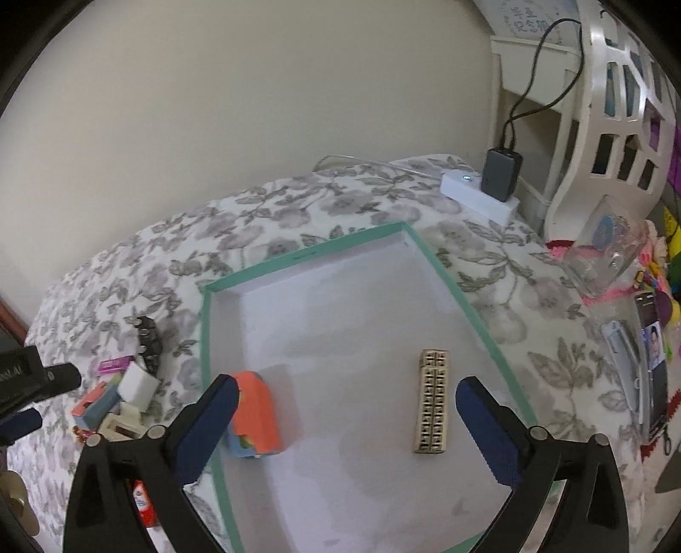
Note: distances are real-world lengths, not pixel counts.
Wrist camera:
Distance, point (423, 518) to point (427, 384)? No need to be exact. Say it as you would aloud.
Ten centimetres

Which one is closer up, point (152, 337) or point (328, 525)?
Point (328, 525)

What's the camera depth reading for point (423, 518)? No need to be exact. Say it as you would aloud.
Thirteen centimetres

Distance from camera to point (484, 179): does it exceed 37 centimetres? Answer yes or no.
No

Between point (427, 384) and point (294, 336), which is further from where the shot was taken?
Point (294, 336)

